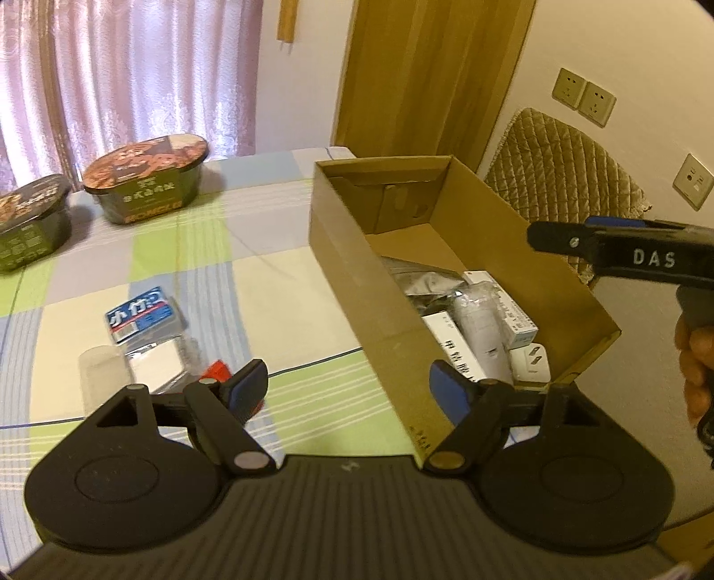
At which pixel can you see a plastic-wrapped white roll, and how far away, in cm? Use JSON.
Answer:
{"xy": [480, 324], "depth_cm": 33.7}

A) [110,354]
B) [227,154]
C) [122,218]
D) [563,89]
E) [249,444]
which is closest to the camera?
[249,444]

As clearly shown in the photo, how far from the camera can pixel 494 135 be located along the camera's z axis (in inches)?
33.96

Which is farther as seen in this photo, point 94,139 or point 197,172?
point 94,139

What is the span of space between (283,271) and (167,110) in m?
1.184

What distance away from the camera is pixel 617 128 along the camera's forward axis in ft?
1.720

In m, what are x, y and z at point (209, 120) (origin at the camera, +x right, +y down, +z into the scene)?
(-0.619, -0.727, 1.214)

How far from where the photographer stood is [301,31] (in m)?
0.680

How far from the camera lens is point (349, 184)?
416 mm

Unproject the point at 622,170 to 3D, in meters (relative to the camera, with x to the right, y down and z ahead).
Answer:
(0.583, -0.260, 0.520)

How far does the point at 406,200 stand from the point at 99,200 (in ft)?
1.525

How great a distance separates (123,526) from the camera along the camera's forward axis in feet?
0.117

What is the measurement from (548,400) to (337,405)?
26.8 centimetres

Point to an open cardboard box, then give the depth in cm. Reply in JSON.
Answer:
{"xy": [353, 250], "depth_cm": 32.6}

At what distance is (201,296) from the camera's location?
0.382 metres

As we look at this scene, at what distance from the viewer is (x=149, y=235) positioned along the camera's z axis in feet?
1.419

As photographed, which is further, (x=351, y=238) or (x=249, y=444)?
(x=351, y=238)

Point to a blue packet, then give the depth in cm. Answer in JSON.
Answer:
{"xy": [141, 315], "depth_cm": 31.3}

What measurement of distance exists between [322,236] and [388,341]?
0.166 m

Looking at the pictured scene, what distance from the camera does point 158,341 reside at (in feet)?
1.012
